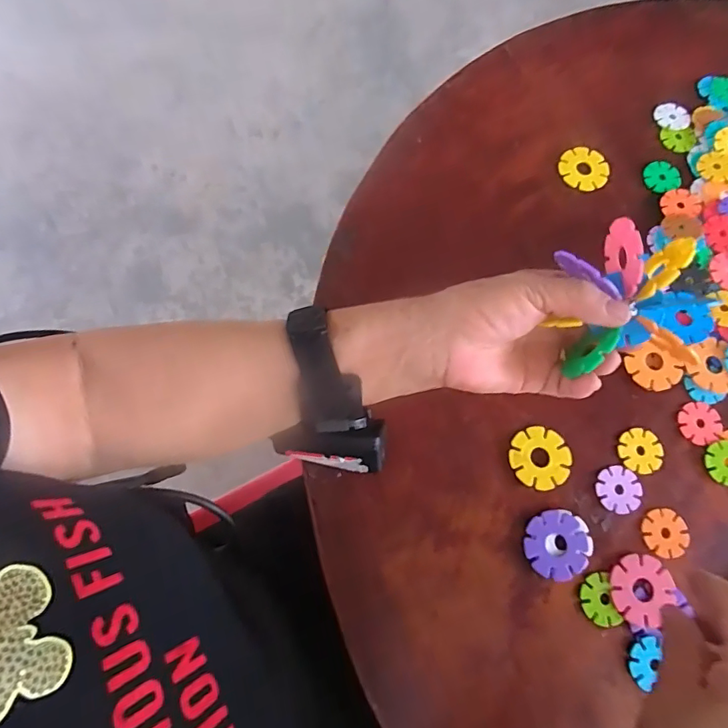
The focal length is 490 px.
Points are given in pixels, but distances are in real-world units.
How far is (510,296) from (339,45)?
1093 mm

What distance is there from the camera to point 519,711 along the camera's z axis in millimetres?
309

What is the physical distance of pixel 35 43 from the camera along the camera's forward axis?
1114 mm

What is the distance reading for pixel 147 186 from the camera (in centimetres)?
102.8

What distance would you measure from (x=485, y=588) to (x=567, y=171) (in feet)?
1.12

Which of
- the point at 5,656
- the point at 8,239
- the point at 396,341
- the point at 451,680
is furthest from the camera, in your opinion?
the point at 8,239

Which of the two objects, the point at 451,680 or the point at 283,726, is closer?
the point at 283,726

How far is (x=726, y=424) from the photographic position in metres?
0.35

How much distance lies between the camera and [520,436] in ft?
1.15

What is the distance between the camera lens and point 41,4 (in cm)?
113.2

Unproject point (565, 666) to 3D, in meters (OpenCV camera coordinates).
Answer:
(0.130, 0.192, 0.315)

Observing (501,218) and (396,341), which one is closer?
(396,341)

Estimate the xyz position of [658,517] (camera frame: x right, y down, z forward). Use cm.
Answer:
(20.7, 10.6, 33.4)

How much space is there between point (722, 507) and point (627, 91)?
0.37 metres

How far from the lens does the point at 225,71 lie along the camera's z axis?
1.06 m

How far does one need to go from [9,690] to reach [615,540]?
32.9 centimetres

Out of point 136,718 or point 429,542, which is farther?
point 429,542

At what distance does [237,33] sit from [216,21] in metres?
0.06

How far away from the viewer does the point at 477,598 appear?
1.065ft

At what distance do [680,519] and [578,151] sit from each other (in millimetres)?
307

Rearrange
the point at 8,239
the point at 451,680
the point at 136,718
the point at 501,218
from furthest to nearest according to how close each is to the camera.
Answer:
the point at 8,239 → the point at 501,218 → the point at 451,680 → the point at 136,718

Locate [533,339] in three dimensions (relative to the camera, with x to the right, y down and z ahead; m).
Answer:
(0.106, -0.016, 0.292)

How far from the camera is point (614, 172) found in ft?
1.32
